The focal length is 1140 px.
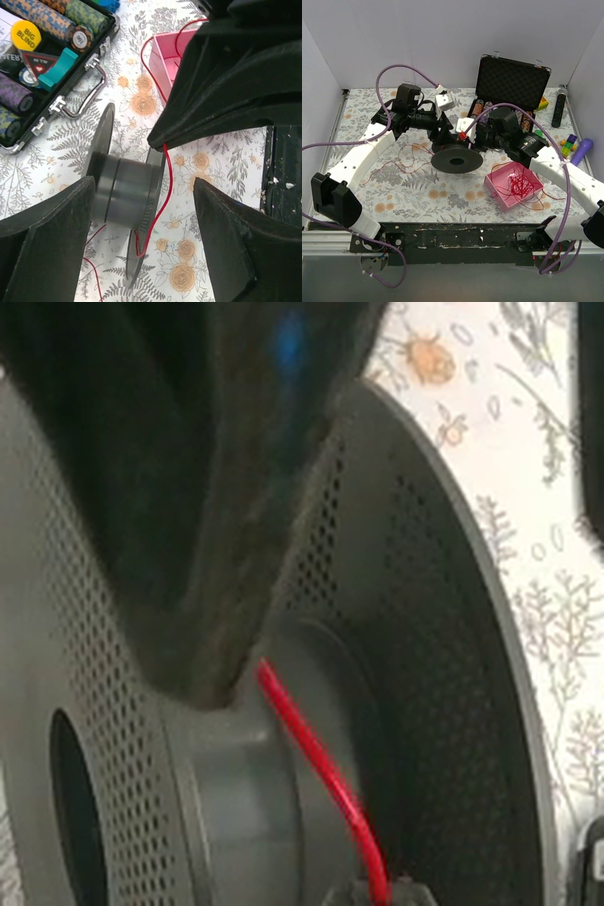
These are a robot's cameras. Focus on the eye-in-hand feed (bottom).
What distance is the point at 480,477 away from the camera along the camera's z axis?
0.45 metres

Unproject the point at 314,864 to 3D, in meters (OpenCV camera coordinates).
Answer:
(0.003, 0.056, 0.244)

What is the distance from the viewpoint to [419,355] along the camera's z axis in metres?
0.45

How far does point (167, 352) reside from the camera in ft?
0.26

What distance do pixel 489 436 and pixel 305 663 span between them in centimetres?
22.6

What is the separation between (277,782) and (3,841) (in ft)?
0.47

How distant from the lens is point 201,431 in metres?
0.08

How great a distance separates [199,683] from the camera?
0.346 ft

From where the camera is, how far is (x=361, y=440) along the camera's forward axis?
0.780 feet

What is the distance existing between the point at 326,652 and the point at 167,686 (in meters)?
0.15

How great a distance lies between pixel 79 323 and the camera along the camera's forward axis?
0.266 ft

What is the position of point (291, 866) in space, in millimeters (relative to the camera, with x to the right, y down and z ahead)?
(-2, 56, 242)

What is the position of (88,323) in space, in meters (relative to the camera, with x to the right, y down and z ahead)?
(-0.014, -0.018, 0.081)

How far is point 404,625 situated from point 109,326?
153 millimetres

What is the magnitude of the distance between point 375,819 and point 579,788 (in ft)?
0.67

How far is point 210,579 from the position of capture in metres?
0.09

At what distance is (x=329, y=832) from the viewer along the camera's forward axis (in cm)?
24.3
